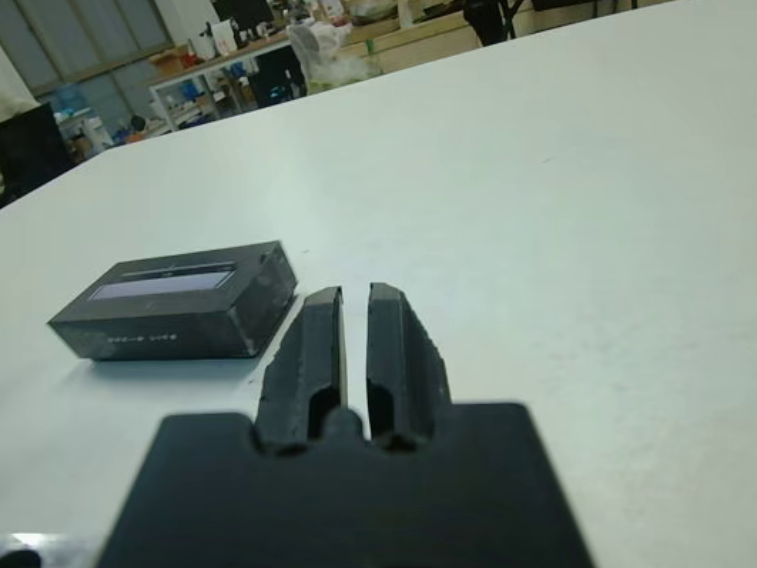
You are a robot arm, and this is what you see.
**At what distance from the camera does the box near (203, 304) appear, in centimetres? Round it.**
Around 18 centimetres

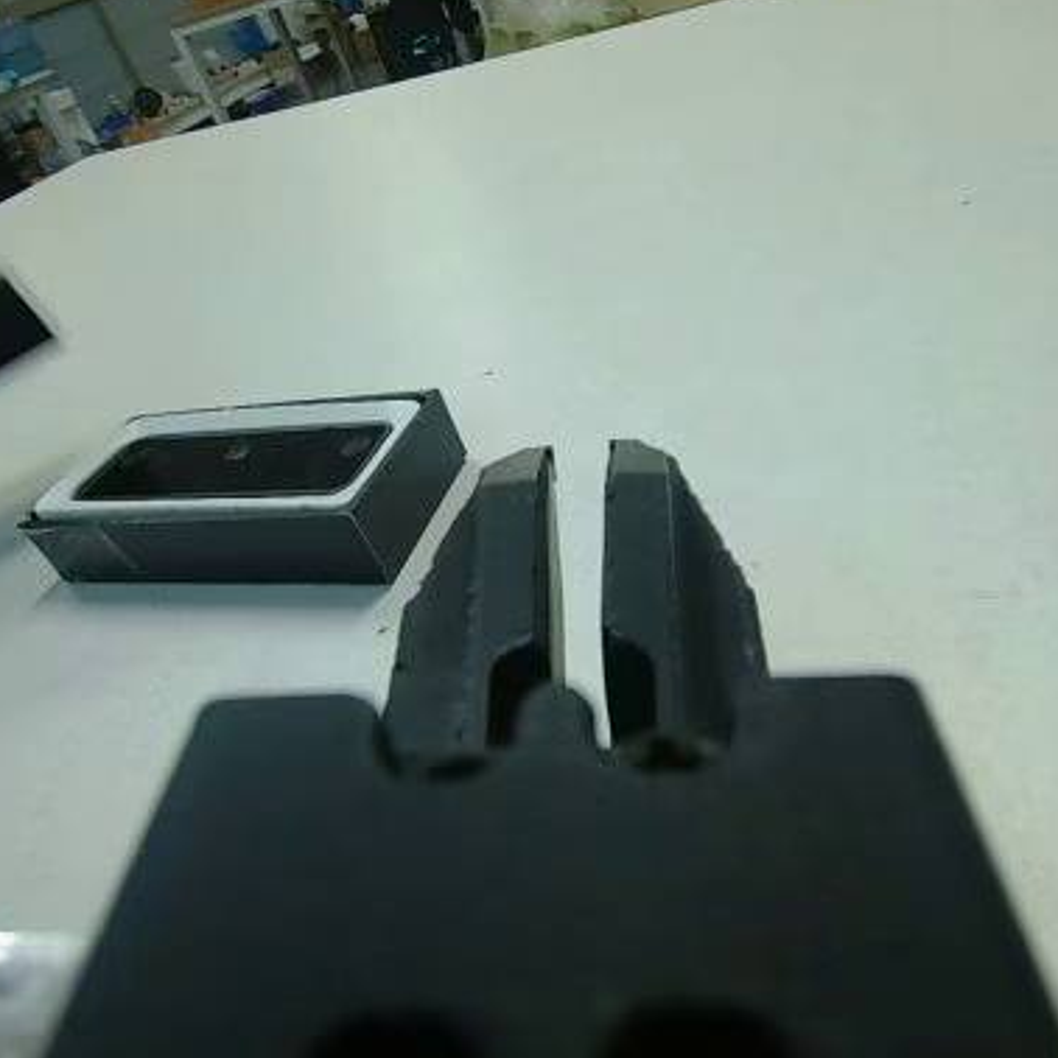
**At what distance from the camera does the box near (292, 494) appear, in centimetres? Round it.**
Around 19 centimetres

